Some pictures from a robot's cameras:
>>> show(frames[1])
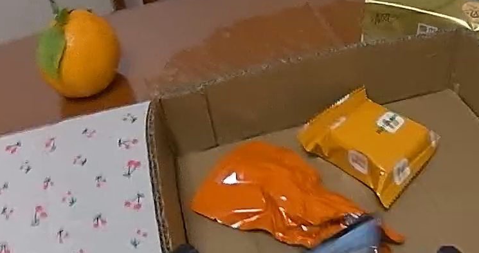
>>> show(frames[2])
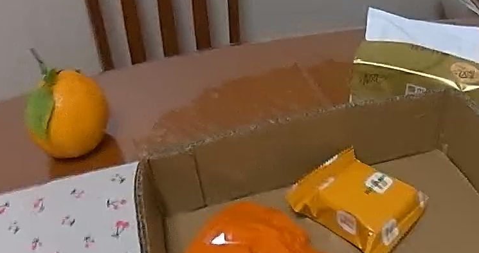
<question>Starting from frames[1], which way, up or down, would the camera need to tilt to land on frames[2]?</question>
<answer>up</answer>
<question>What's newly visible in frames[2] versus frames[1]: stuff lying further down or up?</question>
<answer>up</answer>
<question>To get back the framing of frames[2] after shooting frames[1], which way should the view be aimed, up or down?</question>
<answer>up</answer>
